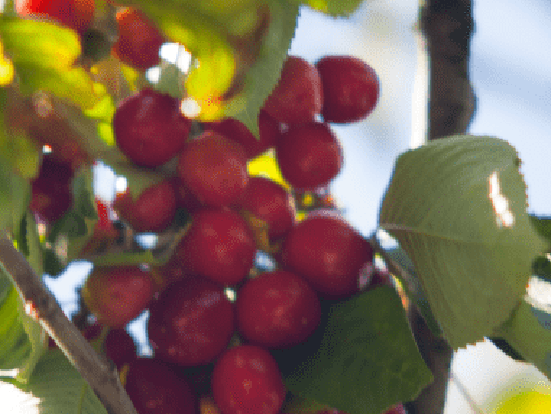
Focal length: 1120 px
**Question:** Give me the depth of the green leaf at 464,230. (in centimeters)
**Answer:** ~22 centimeters

